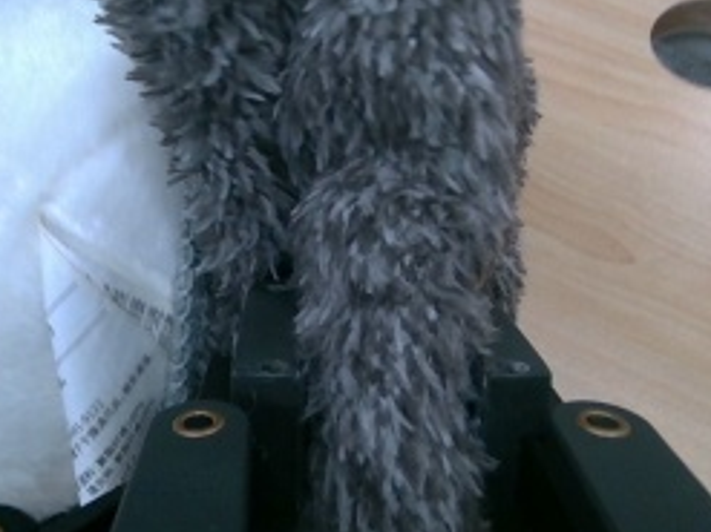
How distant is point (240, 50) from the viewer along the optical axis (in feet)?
0.294

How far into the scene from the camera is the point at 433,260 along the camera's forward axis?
81 mm

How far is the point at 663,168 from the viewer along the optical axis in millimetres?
228

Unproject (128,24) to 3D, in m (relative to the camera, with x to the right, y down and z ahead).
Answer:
(-0.033, -0.035, 0.089)

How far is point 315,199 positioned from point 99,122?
0.112 feet

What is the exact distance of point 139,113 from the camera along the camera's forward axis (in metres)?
0.090

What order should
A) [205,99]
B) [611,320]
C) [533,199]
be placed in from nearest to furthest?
[205,99] → [611,320] → [533,199]

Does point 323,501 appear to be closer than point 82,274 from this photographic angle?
Yes

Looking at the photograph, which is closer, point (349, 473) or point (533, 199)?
point (349, 473)

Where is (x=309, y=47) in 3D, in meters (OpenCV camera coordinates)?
(-0.006, -0.030, 0.086)

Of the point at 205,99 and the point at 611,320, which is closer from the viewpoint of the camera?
the point at 205,99

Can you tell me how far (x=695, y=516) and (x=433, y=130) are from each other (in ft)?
0.174

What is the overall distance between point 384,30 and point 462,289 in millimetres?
36

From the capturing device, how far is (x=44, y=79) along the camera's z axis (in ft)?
0.339

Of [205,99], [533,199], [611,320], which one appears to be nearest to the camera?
[205,99]

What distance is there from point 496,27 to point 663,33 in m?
0.212

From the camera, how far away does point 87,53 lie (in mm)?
90

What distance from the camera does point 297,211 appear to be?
0.088m

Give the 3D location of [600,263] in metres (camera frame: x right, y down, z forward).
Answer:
(0.080, -0.001, 0.212)

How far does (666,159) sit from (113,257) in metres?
0.201

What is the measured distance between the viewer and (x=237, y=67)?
0.090 metres

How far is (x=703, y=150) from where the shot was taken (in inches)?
9.05

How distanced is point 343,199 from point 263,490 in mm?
39
